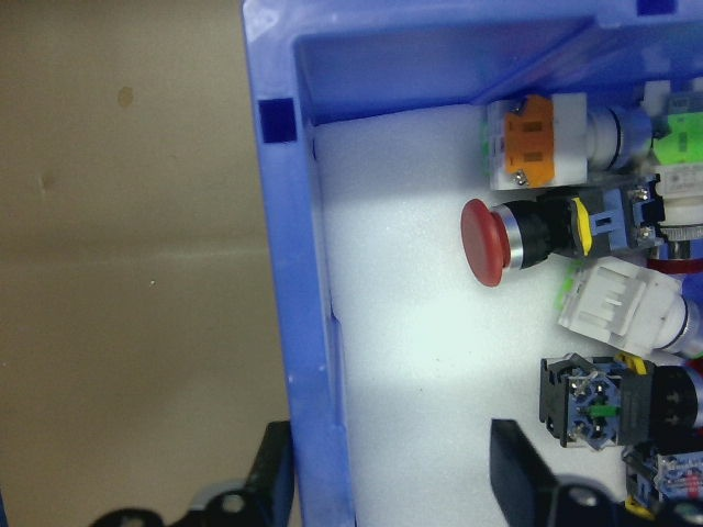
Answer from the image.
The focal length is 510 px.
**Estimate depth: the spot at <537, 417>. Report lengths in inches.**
Maybe 10.0 in.

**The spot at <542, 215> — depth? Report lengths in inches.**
About 8.2 in from the camera.

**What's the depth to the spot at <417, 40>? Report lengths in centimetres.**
Roughly 13.1 cm.

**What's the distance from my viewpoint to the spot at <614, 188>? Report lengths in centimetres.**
Somewhere near 20.6 cm.

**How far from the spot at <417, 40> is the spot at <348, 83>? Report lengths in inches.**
1.7 in or so.

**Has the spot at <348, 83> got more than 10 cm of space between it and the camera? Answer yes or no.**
Yes.

